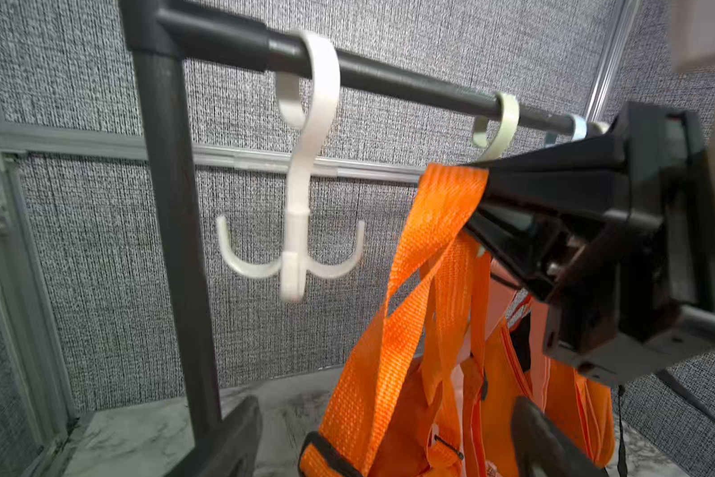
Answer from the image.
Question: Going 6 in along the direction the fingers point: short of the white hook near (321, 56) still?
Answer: No

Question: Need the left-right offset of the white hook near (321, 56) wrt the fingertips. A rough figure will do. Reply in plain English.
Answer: Measured sideways from the fingers, the position of the white hook near (321, 56) is 1 in to the left.

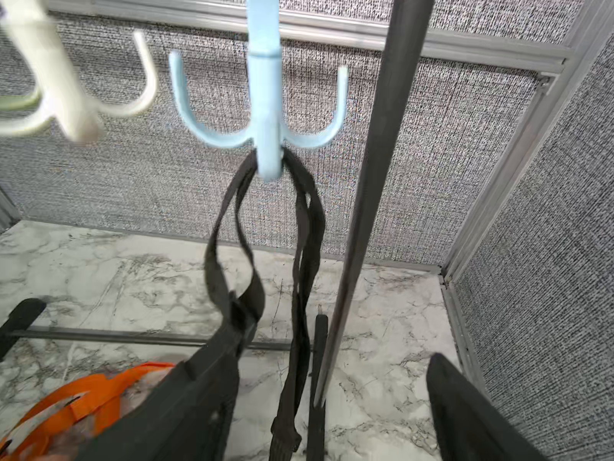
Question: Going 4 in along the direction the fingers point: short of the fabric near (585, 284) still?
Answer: Yes

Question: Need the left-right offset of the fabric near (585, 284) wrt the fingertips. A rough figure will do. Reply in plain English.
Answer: Measured sideways from the fingers, the position of the fabric near (585, 284) is 14 in to the right.

